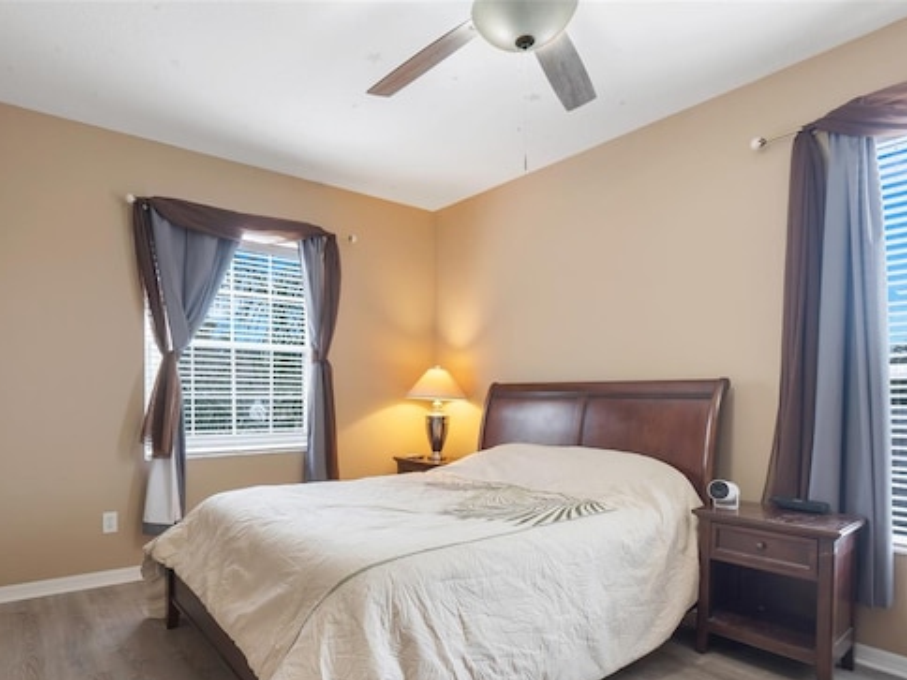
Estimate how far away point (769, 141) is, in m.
2.795
